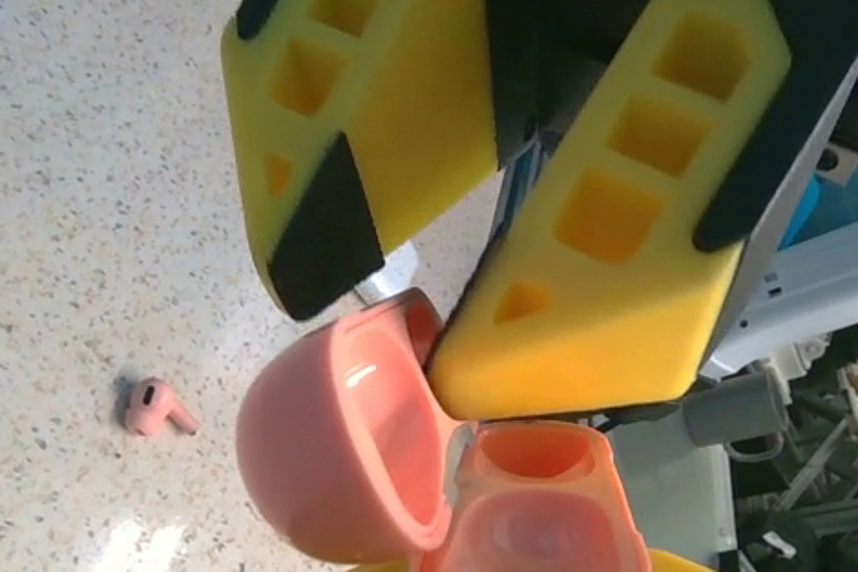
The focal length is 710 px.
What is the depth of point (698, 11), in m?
0.085
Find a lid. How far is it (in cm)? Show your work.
Location: (331, 443)
Edge pixels: (326, 326), (369, 561)
Size in pixels = sqrt((369 - 326)^2 + (561 - 326)^2) = 239 px
True size ≈ 1.9 cm
Distance = focal length * true size / size in pixels = 710 * 1.9 / 239 = 5.6 cm
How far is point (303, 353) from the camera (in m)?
0.056
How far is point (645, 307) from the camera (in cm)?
8.0
